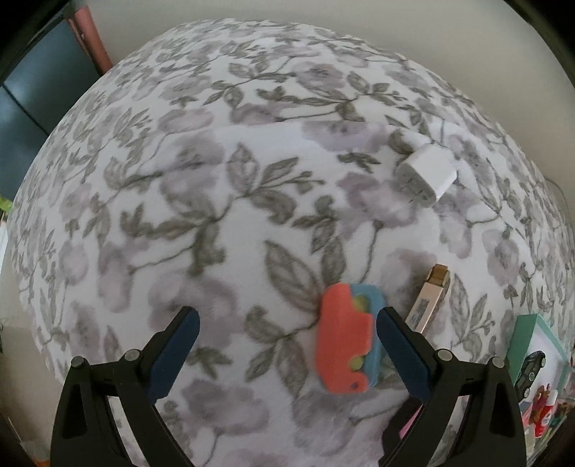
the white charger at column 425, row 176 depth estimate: 141 millimetres
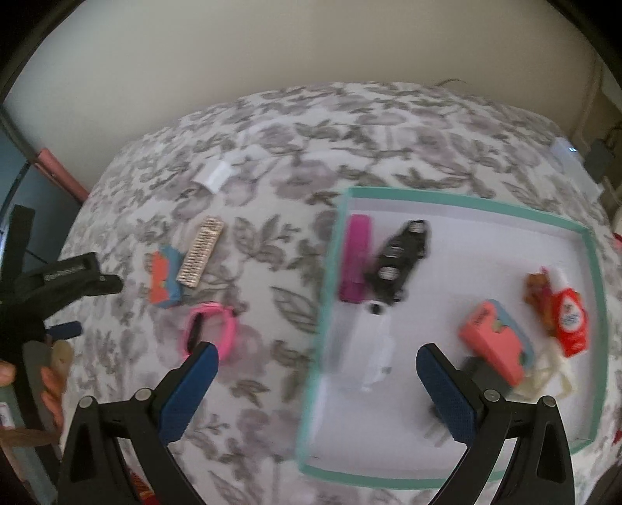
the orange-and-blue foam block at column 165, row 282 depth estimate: 226 millimetres
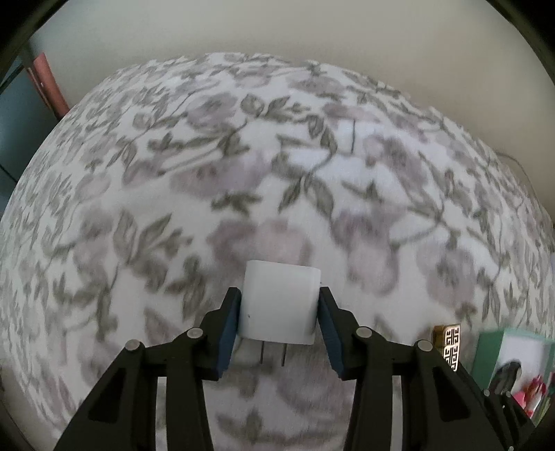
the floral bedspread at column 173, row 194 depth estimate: 151 millimetres
